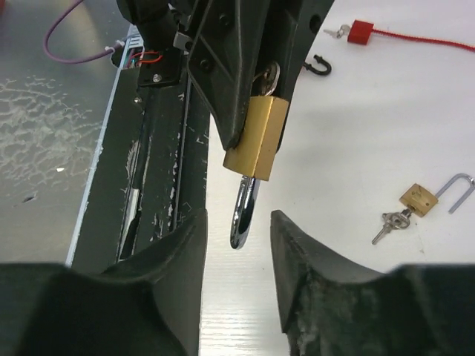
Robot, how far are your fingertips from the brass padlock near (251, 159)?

About 0.032 m.

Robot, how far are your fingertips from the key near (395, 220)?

About 0.240 m.

